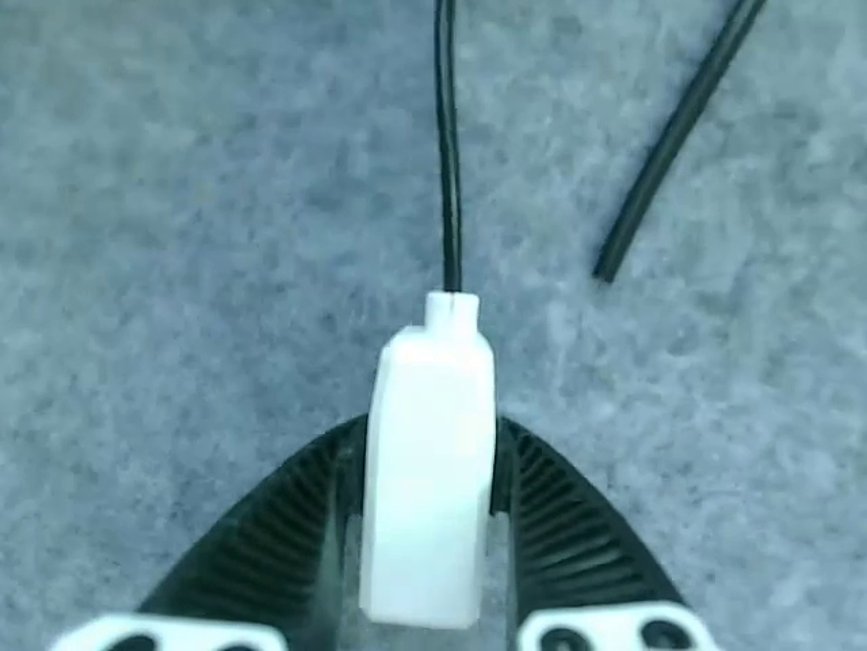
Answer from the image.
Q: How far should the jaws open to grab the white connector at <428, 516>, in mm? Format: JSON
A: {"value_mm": 23}
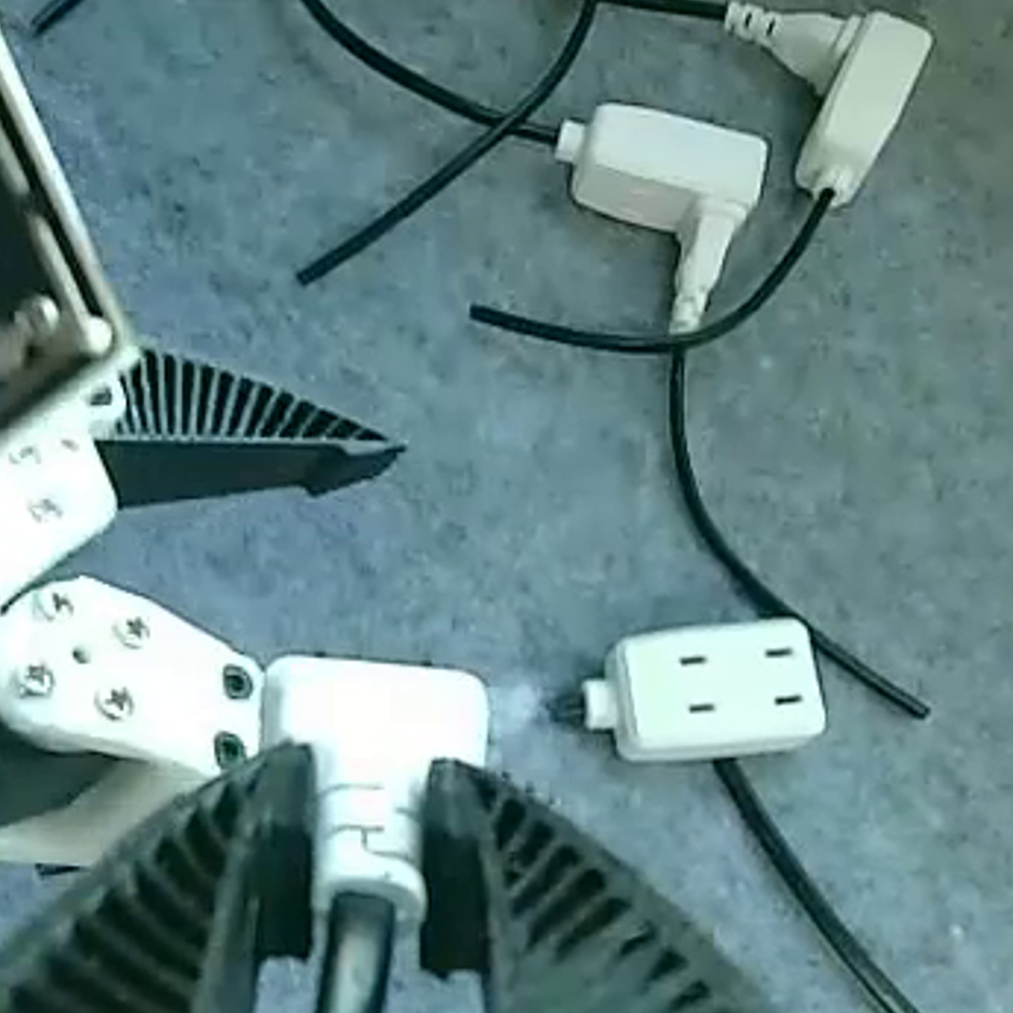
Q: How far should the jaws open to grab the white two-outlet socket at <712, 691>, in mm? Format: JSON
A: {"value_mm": 32}
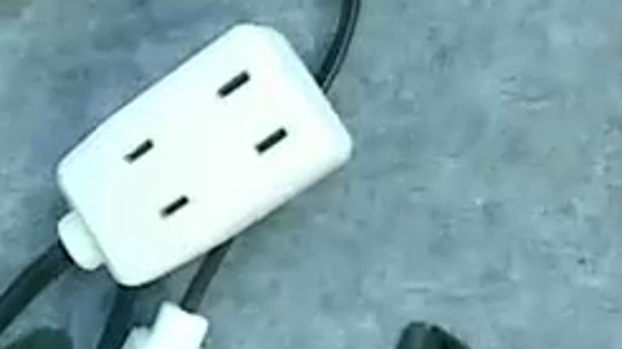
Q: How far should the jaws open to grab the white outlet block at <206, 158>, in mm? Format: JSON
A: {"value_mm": 31}
